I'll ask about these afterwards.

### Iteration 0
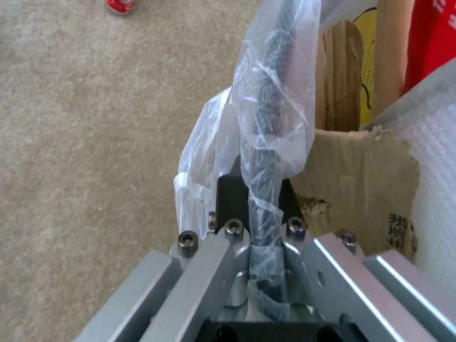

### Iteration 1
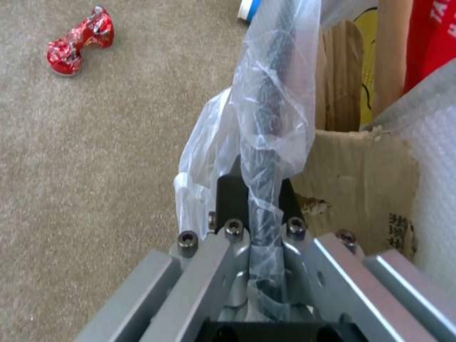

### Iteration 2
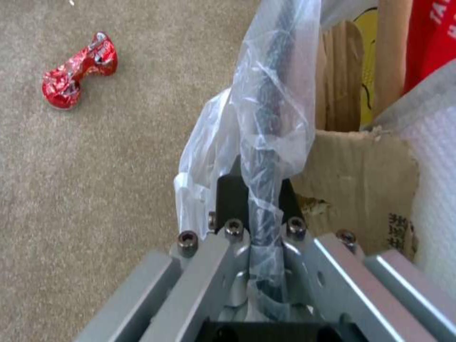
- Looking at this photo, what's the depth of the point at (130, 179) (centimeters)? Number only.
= 36.5
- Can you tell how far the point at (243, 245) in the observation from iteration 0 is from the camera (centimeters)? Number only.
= 9.6
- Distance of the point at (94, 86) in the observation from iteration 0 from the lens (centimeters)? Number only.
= 40.4
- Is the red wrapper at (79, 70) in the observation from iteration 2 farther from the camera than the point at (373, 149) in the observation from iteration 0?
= Yes.
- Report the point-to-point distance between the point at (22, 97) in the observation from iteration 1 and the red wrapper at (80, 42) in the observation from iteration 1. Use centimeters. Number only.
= 12.0
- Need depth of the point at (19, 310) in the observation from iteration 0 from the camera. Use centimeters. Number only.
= 28.7
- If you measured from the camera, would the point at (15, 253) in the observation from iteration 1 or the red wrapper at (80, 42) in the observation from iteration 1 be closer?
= point at (15, 253) in the observation from iteration 1
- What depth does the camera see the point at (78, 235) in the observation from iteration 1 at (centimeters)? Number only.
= 33.9
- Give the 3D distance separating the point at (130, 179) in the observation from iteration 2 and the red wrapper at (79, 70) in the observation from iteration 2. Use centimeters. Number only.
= 15.6
